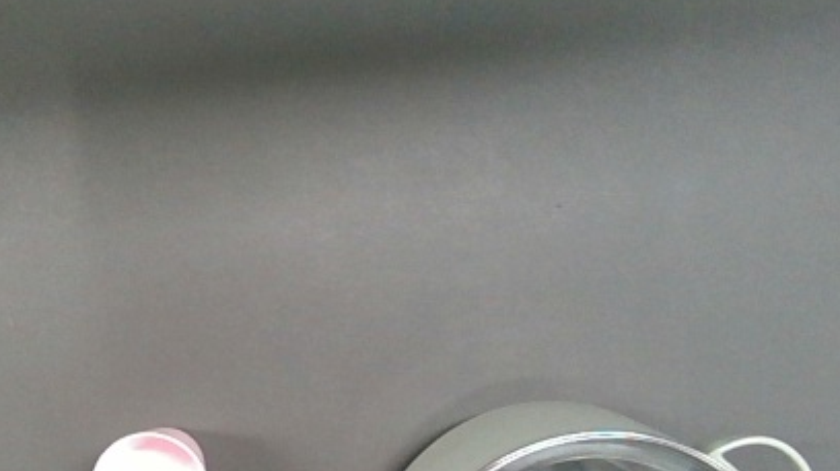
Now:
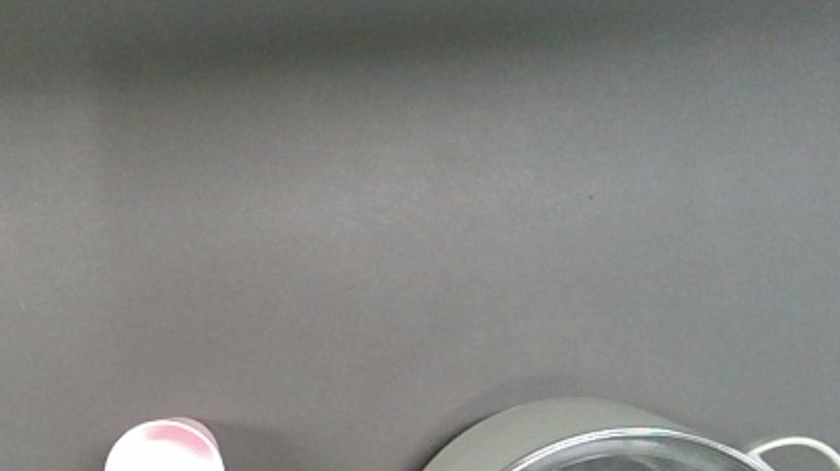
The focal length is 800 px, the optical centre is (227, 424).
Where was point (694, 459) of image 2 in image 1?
[661, 460]
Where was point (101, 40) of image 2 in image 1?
[81, 62]
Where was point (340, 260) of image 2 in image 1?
[317, 271]
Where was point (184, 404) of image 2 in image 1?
[168, 414]
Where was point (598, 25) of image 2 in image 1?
[562, 39]
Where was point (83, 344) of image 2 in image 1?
[69, 358]
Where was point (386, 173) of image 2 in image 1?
[359, 187]
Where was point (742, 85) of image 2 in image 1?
[703, 95]
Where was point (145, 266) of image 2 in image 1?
[128, 281]
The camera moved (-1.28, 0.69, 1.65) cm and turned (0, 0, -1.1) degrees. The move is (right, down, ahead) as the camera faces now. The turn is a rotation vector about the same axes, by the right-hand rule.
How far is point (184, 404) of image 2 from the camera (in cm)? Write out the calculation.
In image 1: (168, 414)
Lens distortion: small
Corrected for the turn = (168, 414) rotated by (0, 0, 1.1) degrees = (168, 413)
Disparity in x = 168 - 184 = -16 px
Pixels from centre = 168 - 227 = -59 px
Depth = (focal length * move right - pixels from centre * move ahead) / disparity = (800 * (-1.28) - (-59) * 1.65) / (-16) = (-1024 - (-97.35)) / (-16) = -926.65 / (-16) = 57.9 cm
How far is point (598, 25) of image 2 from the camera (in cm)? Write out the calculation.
In image 1: (562, 39)
Lens distortion: small
Corrected for the turn = (562, 39) rotated by (0, 0, 1.1) degrees = (569, 46)
Disparity in x = 569 - 598 = -29 px
Pixels from centre = 569 - 227 = 342 px
Depth = (focal length * move right - pixels from centre * move ahead) / disparity = (800 * (-1.28) - 342 * 1.65) / (-29) = (-1024 - 564.3) / (-29) = -1588.3 / (-29) = 54.8 cm
